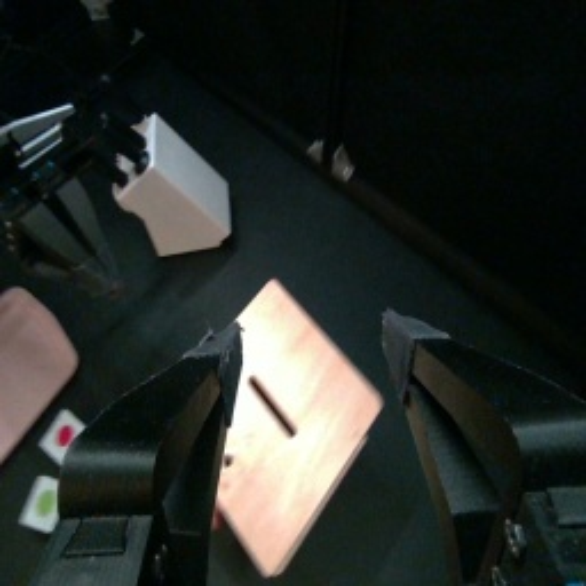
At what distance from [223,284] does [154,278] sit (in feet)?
0.31

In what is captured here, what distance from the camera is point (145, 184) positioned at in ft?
1.39

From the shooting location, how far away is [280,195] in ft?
1.80

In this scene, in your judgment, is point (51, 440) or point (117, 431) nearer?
point (117, 431)

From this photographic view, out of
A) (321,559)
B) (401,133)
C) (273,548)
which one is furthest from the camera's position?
(401,133)

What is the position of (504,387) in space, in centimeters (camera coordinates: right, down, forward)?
(5.0, 1.7, 8.5)

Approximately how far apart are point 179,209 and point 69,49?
483 mm

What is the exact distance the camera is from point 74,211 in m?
0.30

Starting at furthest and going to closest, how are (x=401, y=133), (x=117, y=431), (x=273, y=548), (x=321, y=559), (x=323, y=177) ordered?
(x=323, y=177) → (x=401, y=133) → (x=321, y=559) → (x=273, y=548) → (x=117, y=431)

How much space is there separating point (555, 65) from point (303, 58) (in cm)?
29.1

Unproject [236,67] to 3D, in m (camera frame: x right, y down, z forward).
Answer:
(-0.094, -0.272, 0.581)

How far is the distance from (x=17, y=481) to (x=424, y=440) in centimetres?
44.8

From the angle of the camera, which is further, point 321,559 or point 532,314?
point 532,314

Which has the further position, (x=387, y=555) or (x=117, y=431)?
(x=387, y=555)

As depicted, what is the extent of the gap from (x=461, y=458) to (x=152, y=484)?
8.8cm

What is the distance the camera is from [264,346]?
0.34 m

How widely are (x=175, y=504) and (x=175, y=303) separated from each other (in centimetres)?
39.0

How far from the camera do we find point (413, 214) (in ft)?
1.66

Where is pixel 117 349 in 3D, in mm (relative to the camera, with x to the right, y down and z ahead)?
(-220, 54, 444)

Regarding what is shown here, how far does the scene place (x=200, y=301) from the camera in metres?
0.47

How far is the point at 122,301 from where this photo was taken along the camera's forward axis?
0.47m

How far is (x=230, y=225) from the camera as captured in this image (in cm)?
50.9

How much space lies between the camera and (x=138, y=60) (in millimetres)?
699
